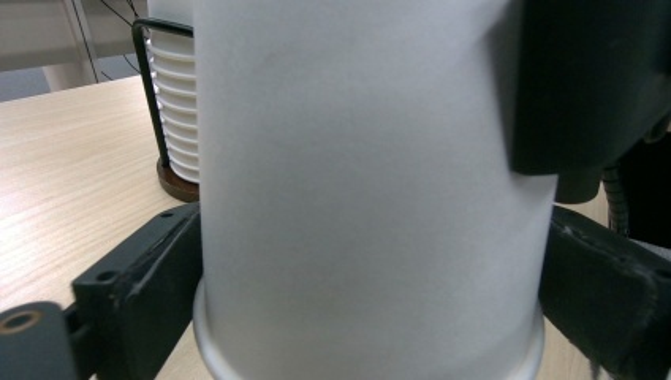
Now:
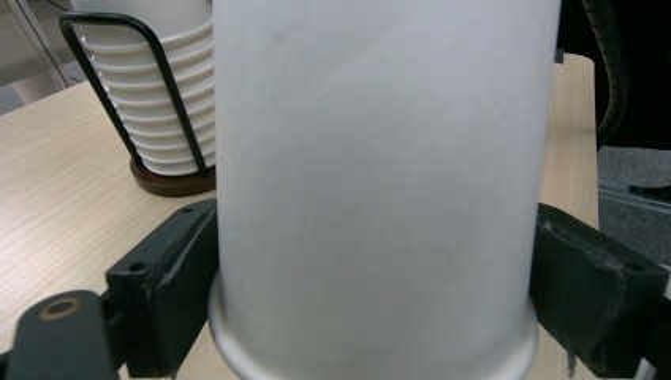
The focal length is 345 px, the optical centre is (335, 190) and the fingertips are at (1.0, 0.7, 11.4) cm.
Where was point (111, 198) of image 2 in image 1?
[132, 193]
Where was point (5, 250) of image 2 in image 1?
[7, 231]
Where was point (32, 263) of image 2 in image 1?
[40, 244]
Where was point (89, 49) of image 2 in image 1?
[152, 52]
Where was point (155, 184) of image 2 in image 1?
[179, 188]
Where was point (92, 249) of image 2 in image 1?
[106, 239]
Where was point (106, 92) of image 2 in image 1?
[155, 93]
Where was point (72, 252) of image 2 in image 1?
[84, 239]
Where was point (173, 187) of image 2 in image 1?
[193, 194]
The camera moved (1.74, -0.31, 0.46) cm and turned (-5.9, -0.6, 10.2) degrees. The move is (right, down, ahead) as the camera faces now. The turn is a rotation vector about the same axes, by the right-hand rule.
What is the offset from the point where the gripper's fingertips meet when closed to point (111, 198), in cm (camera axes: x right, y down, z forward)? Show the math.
Same point in image 1: (132, 193)
Lens distortion: small
With the camera's turn undone = (132, 193) rotated by (5.9, 0.6, -10.2) degrees = (138, 193)
Parallax in x = 138 − 111 = 27 px
Pixels from centre = 138 − 335 = -197 px
Depth = (focal length × move right − pixels from centre × move ahead) / parallax = (345 × 1.74 − (-197) × 0.46) / 27 = (600.3 − (-90.62)) / 27 = 690.92 / 27 = 25.6 cm
Right of the camera ≈ -16.8 cm
Down from the camera ≈ 0.6 cm
From the fingertips = (right, down, depth) − fingertips = (-16.8, 0.6, 25.6) − (1.0, 0.7, 11.4) = (-17.8, -0.1, 14.2) cm
Between the fingers? no
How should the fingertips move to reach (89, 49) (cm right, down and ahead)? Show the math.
Same point in image 1: (152, 52)
Lens distortion: small
With the camera's turn undone = (152, 52) rotated by (5.9, 0.6, -10.2) degrees = (123, 46)
Parallax in x = 123 − 89 = 34 px
Pixels from centre = 123 − 335 = -212 px
Depth = (focal length × move right − pixels from centre × move ahead) / parallax = (345 × 1.74 − (-212) × 0.46) / 34 = (600.3 − (-97.52)) / 34 = 697.82 / 34 = 20.5 cm
Right of the camera ≈ -14.8 cm
Down from the camera ≈ -8.5 cm
From the fingertips = (right, down, depth) − fingertips = (-14.8, -8.5, 20.5) − (1.0, 0.7, 11.4) = (-15.8, -9.2, 9.1) cm
Between the fingers? no
